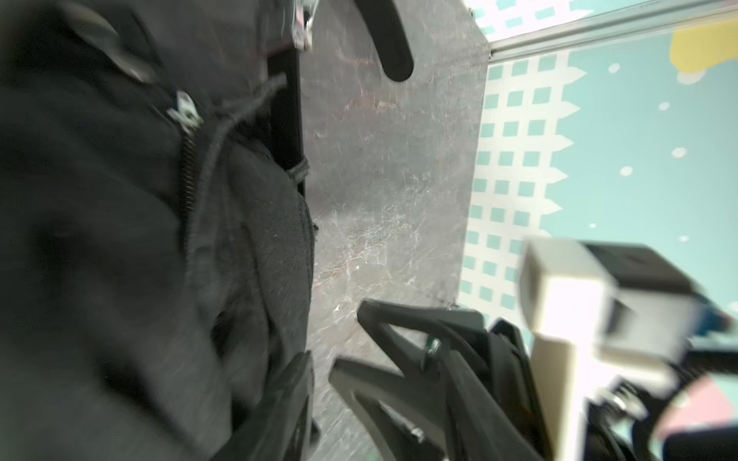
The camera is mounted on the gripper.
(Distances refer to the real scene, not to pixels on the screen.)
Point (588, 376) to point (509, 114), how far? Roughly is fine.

0.59 m.

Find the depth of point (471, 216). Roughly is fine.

0.63 m.

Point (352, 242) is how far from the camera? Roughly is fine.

0.29 m.

